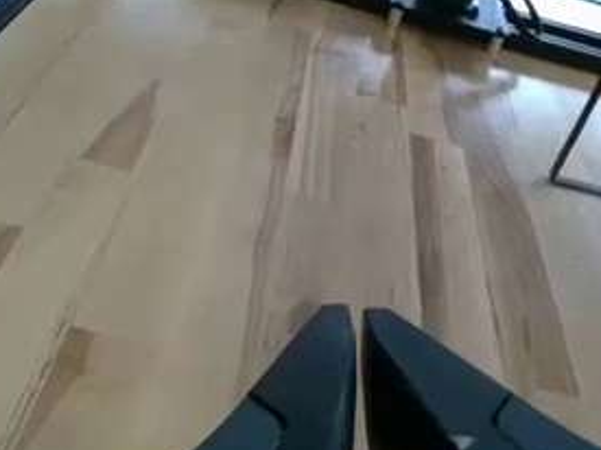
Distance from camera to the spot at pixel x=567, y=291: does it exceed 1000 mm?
no
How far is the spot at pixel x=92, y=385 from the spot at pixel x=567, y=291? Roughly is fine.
roughly 300 mm
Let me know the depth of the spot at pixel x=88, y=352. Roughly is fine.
It's roughly 335 mm from the lens.
